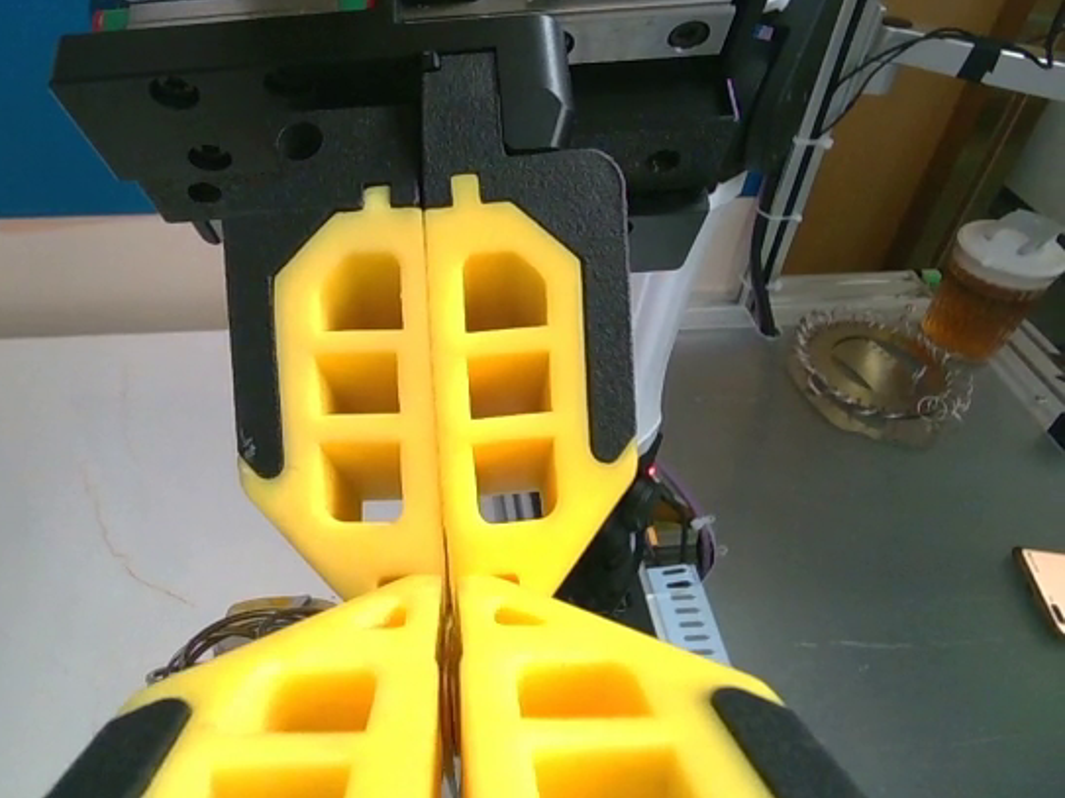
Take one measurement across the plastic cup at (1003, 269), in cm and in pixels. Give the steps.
Physical span ≈ 14.9 cm
Edges: (968, 357), (1027, 212)
Apparent span = √((1027 − 968)² + (357 − 212)²) = 157 px
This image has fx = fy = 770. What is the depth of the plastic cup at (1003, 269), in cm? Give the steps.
Depth = focal length × physical span ÷ apparent span = 770 × 14.9 ÷ 157 = 73.1 cm
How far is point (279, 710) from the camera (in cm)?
7.2
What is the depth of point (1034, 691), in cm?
53.4
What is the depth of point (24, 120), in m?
0.693
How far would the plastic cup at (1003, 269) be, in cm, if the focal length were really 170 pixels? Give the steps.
Depth = focal length × physical span ÷ apparent span = 170 × 14.9 ÷ 157 = 16.1 cm
